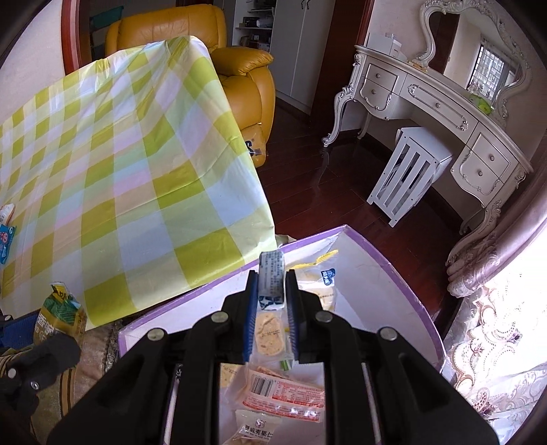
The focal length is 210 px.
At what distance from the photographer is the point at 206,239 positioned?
0.640 ft

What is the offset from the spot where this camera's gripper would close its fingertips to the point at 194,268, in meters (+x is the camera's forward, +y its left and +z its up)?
(0.048, 0.071, -0.002)

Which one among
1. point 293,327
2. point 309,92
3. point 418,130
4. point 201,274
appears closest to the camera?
point 293,327

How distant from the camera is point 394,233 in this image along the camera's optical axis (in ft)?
3.402

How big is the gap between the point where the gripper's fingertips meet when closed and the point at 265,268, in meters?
0.020

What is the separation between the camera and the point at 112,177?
0.231 meters

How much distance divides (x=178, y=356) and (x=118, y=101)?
1.676ft

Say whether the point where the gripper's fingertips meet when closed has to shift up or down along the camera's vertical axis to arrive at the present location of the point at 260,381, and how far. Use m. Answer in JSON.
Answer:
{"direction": "down", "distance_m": 0.147}

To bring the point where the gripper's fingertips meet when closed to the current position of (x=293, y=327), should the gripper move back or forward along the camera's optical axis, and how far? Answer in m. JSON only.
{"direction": "back", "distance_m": 0.052}

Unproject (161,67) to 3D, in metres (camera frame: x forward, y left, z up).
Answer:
(0.278, 0.214, 0.304)

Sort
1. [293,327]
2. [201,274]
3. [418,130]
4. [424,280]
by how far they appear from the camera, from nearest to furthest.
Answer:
[293,327]
[201,274]
[418,130]
[424,280]

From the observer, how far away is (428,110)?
2.376 feet

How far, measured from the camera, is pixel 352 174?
1294mm

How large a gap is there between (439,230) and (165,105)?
5.126 feet

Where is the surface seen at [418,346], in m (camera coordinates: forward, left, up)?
(0.199, -0.198, -0.163)

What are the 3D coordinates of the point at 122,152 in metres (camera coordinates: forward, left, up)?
(0.260, 0.241, 0.118)

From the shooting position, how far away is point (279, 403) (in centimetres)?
18.1

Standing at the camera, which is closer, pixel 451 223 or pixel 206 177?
pixel 206 177

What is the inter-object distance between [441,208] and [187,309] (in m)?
1.684

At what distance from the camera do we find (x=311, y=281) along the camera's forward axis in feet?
0.835

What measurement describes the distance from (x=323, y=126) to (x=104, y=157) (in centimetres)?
153.8

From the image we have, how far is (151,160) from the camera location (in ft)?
0.827

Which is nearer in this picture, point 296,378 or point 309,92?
point 296,378

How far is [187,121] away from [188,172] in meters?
0.073

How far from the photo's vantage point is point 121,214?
0.199 m

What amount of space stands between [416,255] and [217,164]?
1.159 meters

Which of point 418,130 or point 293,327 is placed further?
point 418,130
